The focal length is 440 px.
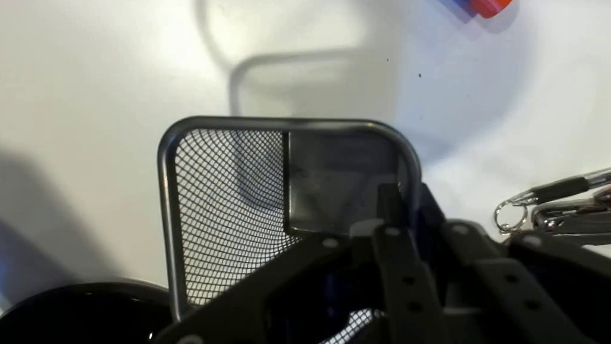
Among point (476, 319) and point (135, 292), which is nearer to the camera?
point (476, 319)

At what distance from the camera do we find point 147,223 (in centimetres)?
30.0

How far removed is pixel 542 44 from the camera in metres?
0.275

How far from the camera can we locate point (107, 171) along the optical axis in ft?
0.934

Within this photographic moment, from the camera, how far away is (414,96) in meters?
0.282

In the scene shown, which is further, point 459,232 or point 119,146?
point 119,146

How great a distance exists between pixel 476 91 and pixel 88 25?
0.790 ft

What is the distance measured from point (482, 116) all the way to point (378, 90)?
2.96 inches

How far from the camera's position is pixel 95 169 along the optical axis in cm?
28.4

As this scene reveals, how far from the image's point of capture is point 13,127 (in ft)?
0.888

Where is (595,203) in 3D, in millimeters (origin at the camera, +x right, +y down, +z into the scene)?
(211, 23, 310)

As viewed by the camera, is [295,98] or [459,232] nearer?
[459,232]

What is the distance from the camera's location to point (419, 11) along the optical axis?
0.864 feet

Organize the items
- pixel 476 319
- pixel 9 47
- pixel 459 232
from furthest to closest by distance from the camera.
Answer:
pixel 9 47 → pixel 459 232 → pixel 476 319

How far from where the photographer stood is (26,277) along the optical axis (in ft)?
1.013

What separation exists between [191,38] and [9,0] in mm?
97

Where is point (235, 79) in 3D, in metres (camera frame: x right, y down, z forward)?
(-0.043, -0.057, 0.271)

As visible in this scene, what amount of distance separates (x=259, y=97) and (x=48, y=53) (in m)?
0.122

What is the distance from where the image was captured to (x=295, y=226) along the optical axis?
0.936 feet

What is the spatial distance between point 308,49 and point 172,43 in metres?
0.081

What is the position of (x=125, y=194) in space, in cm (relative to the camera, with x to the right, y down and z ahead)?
(-11.7, 1.5, 29.1)

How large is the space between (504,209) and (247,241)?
0.616ft

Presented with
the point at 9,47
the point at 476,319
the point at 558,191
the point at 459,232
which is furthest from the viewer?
the point at 558,191
